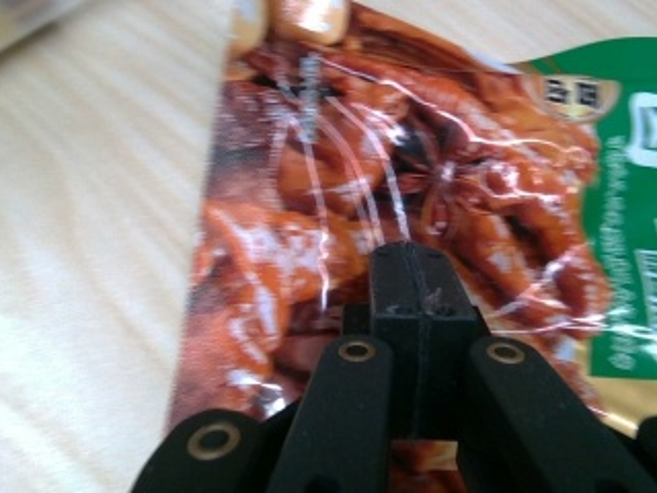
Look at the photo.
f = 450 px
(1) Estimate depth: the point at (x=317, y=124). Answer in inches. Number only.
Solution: 4.9
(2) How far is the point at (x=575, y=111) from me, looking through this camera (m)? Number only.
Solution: 0.129
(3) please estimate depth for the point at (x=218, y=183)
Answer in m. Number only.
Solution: 0.122
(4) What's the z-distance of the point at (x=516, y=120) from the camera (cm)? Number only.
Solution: 12.7
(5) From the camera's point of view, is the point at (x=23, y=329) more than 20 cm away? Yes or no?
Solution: no
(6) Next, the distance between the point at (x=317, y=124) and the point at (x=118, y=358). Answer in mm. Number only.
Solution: 78
